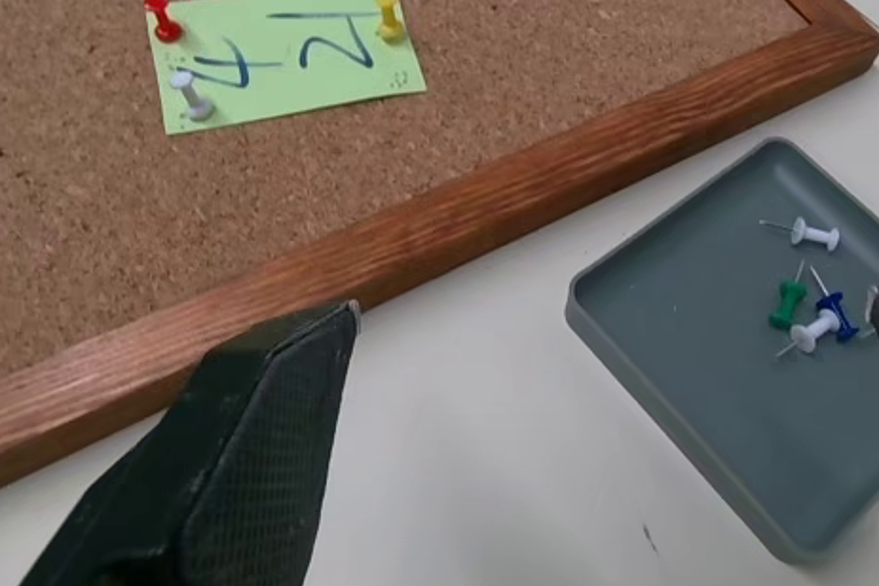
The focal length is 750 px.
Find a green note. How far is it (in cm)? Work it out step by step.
Location: (278, 52)
Edge pixels: (157, 71), (376, 33)
Apparent span = √((376 − 157)² + (71 − 33)²) = 222 px
Real span ≈ 6.5 cm
Depth = focal length × real span ÷ apparent span = 750 × 6.5 ÷ 222 = 22.0 cm
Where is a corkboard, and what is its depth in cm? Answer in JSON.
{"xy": [606, 14], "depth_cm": 25.1}
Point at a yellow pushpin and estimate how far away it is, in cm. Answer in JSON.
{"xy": [392, 31], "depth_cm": 23.4}
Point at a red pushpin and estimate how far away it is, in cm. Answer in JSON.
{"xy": [168, 31], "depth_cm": 22.4}
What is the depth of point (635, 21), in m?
0.25
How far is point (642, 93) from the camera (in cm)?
23.6
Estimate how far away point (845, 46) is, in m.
0.26
